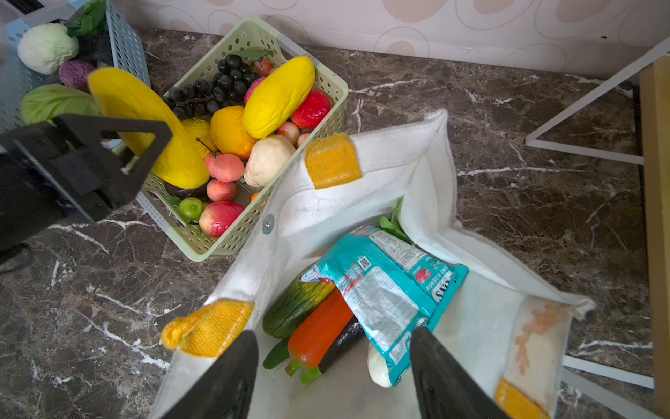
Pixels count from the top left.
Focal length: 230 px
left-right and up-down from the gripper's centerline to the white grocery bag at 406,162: 2.2 inches to the right, then 1.5 inches up
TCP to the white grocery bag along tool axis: 4.2 inches
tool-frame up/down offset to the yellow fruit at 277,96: 2.8 inches up
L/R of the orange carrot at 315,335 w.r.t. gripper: left
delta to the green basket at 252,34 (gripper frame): 5.1 inches to the left, then 6.0 inches up, then 15.6 inches forward
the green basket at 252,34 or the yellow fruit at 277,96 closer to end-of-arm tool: the yellow fruit
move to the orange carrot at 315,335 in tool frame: 0.8 inches to the left, then 5.8 inches down, then 4.4 inches forward
